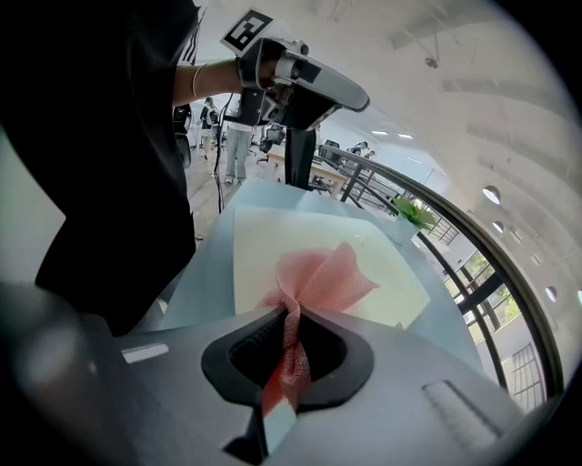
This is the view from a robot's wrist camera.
Work out whether the spot at pixel 285,227 or the spot at pixel 201,219 is the more distant one.
The spot at pixel 201,219

distance camera the spot at pixel 289,248
168 mm

What's the length of the vector from the spot at pixel 379,218 to the spot at pixel 201,219?
1614 mm

please estimate depth for the spot at pixel 379,218
598 mm

Looking at this photo, is the spot at pixel 216,230 farther from the camera than the spot at pixel 406,223? Yes or no?
No

Need depth of the spot at pixel 246,209 from the camera.
206 mm

